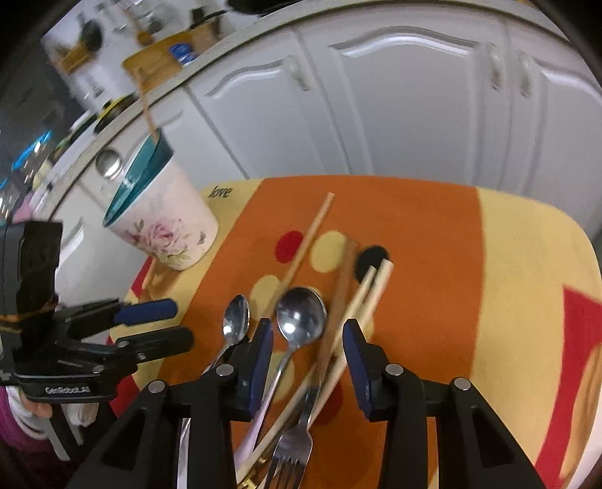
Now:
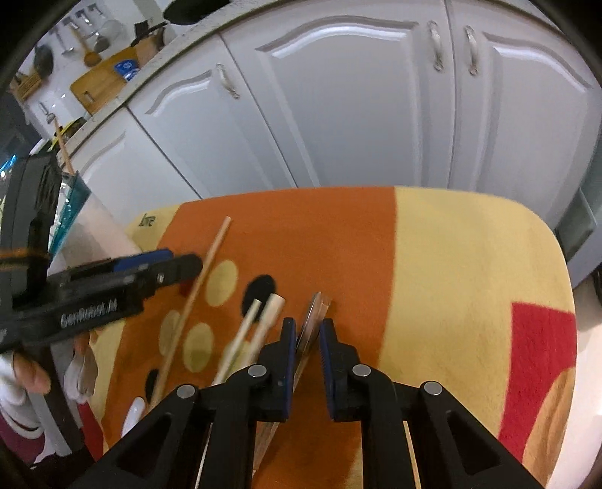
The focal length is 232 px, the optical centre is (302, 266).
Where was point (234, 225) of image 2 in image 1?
[336, 201]
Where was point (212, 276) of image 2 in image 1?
[318, 244]
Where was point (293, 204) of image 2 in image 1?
[394, 189]
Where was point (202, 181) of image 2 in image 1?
[256, 167]
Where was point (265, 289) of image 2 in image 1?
[379, 257]
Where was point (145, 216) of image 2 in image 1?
[216, 188]
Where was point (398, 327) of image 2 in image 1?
[490, 295]
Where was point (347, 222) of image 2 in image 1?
[444, 209]
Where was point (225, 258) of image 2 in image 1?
[332, 228]
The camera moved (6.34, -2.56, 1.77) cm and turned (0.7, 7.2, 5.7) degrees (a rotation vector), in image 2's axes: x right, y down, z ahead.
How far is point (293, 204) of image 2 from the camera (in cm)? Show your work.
In image 1: (394, 189)
Lens distortion: too large to triangulate
Estimated depth ≈ 19.8 cm
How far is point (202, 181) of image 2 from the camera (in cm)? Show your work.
In image 1: (256, 167)
Lens distortion: too large to triangulate
Estimated depth ≈ 78.3 cm
